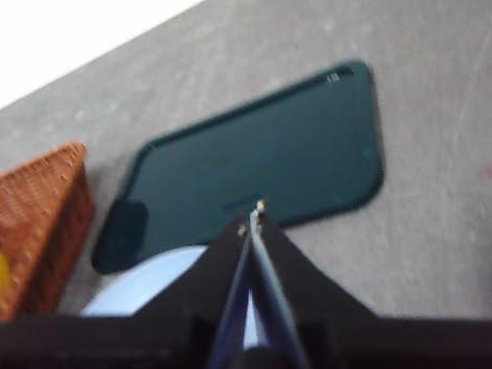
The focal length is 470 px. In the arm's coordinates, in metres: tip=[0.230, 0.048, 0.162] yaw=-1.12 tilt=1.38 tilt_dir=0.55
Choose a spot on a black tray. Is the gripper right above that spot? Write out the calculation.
Black tray: at (253, 159)
Going straight down, the gripper lands: below the picture
Gap right in the picture: about -0.067 m
Gap up in the picture: about 0.231 m
Picture right, in the arm's axes = (cos(yaw), sin(yaw)) = (cos(-1.12), sin(-1.12)) = (0.436, -0.900)
Picture up, in the arm's axes = (-sin(yaw), cos(yaw)) = (0.900, 0.436)
Move = gap right * picture right + gap up * picture up = -0.067 * (0.436, -0.900) + 0.231 * (0.900, 0.436) = (0.179, 0.161) m
Goal = tip + move = (0.230, 0.048) + (0.179, 0.161) = (0.409, 0.209) m
Distance to move = sqrt(0.179^2 + 0.161^2) = 0.241 m
Lined up (within 0.02 m)? 0.241 >= 0.02, so no
